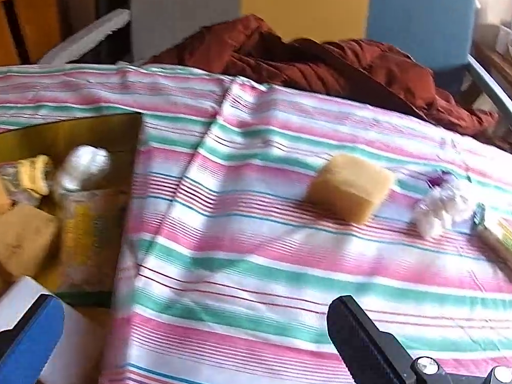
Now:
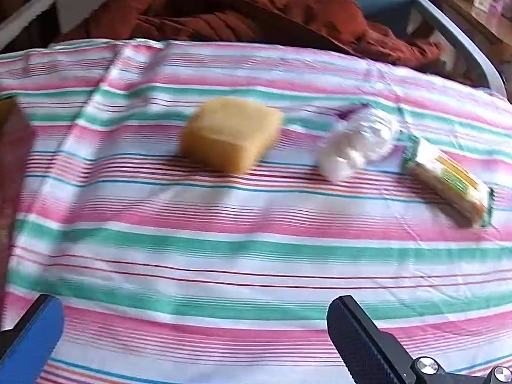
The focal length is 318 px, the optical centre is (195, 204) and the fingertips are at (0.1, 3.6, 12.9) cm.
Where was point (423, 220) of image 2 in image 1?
[486, 274]
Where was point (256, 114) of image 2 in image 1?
[379, 175]
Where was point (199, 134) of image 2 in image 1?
[334, 186]
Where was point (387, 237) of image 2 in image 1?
[463, 287]
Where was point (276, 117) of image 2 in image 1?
[391, 178]
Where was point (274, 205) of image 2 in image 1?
[385, 254]
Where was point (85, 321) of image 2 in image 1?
[230, 347]
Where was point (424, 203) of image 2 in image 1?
[488, 261]
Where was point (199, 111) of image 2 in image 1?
[328, 164]
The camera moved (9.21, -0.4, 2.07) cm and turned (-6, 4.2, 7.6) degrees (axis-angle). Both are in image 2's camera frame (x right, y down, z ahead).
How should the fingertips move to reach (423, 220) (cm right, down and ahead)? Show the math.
Match in image 1: (486, 274)
Lens distortion: too large to triangulate
Estimated depth ≈ 21.8 cm
Right of the camera ≈ 19.4 cm
Down from the camera ≈ 1.3 cm
Offset = (right, down, depth) - fingertips = (19.4, 1.3, 21.8) - (0.1, 3.6, 12.9) = (19.3, -2.3, 8.9) cm
Between the fingers? no
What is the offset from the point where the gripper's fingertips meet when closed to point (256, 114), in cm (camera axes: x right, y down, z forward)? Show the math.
Match in image 1: (379, 175)
Lens distortion: too large to triangulate
Estimated depth ≈ 24.0 cm
Right of the camera ≈ 4.9 cm
Down from the camera ≈ -7.1 cm
Offset = (right, down, depth) - fingertips = (4.9, -7.1, 24.0) - (0.1, 3.6, 12.9) = (4.8, -10.7, 11.1) cm
Between the fingers? no
